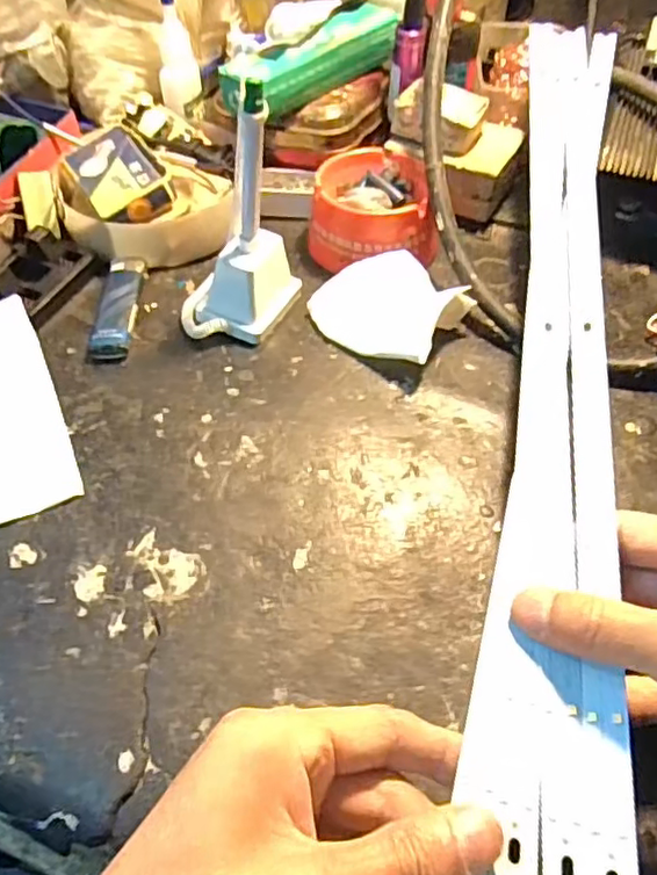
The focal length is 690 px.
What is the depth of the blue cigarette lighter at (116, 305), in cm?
41.5
